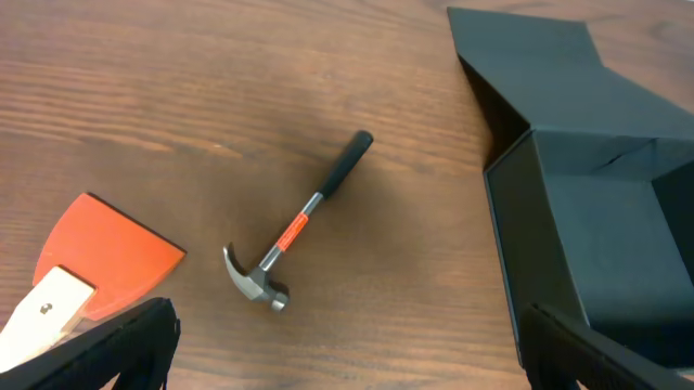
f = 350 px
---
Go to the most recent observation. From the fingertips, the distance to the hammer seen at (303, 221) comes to 20.3 centimeters.
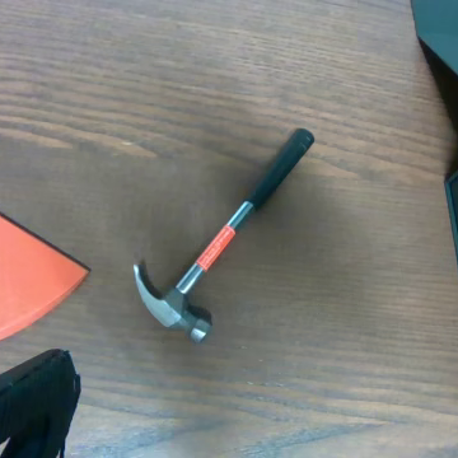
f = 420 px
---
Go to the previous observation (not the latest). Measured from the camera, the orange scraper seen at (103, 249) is 26.3 centimeters away.
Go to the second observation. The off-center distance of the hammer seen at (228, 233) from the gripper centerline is 3.5 centimeters left.
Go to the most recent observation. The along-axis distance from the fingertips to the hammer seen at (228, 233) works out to 18.8 centimeters.
